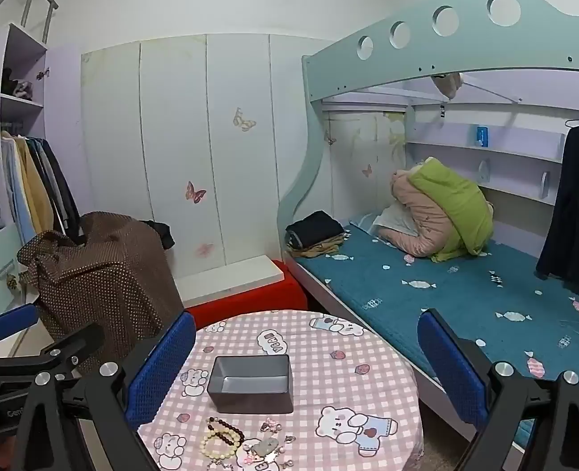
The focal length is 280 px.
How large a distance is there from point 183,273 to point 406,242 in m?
1.369

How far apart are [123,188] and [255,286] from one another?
3.129 feet

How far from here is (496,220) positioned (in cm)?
146.6

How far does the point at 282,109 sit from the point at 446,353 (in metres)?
1.726

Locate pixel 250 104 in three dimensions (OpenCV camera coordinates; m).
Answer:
(-0.242, -0.777, 1.513)

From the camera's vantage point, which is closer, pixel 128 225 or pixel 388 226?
pixel 128 225

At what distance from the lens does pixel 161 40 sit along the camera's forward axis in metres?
1.174

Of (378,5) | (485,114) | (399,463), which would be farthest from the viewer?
(378,5)

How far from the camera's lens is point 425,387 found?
0.743 m

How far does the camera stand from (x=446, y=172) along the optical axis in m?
1.414

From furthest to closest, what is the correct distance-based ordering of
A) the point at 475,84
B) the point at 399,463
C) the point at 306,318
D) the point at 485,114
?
the point at 485,114 > the point at 475,84 > the point at 306,318 > the point at 399,463

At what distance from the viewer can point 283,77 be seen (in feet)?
5.026

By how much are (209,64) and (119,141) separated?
0.673 m

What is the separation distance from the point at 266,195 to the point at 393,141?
3.629 feet

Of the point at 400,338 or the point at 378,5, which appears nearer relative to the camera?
the point at 400,338

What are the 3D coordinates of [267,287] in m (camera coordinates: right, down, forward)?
(-0.124, 0.286, 1.513)

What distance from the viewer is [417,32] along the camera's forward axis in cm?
72.8

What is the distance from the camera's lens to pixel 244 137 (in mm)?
1560

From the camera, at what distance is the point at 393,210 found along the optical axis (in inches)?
65.26

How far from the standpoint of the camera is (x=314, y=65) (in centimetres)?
144.1

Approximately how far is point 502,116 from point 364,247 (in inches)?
50.15

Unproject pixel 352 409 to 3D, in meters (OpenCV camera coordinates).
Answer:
(0.105, 0.306, 0.406)

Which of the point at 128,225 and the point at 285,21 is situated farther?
the point at 285,21
